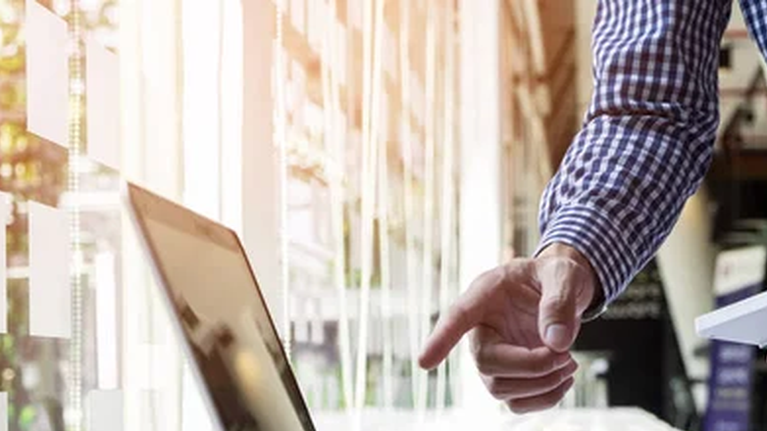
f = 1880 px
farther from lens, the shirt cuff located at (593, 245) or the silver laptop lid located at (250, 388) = shirt cuff
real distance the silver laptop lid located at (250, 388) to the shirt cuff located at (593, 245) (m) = 0.5
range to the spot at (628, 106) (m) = 1.5
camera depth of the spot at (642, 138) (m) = 1.5
